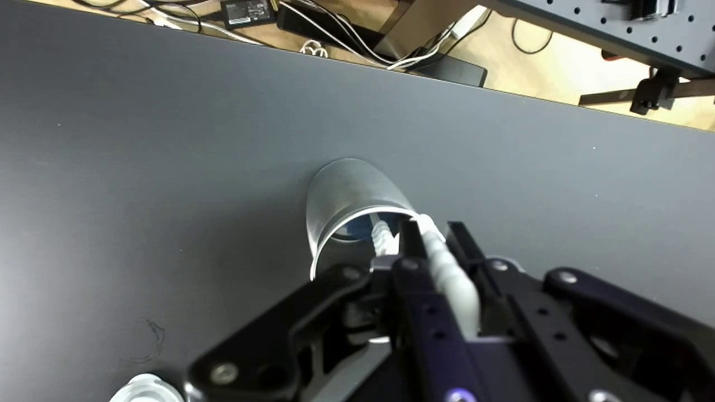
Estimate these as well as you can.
Prompt: What's the z-distance of the surface at 295,99 from the camera?
Response: 43.8 centimetres

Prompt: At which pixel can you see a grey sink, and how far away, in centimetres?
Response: There isn't a grey sink in this view.

